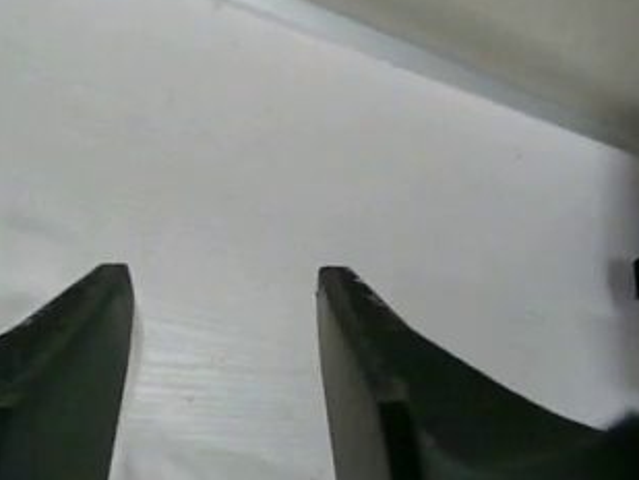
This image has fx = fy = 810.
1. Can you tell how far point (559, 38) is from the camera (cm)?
Approximately 55.0cm.
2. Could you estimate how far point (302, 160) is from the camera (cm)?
Roughly 45.4cm from the viewpoint.
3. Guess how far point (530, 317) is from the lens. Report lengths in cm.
Approximately 55.0cm.
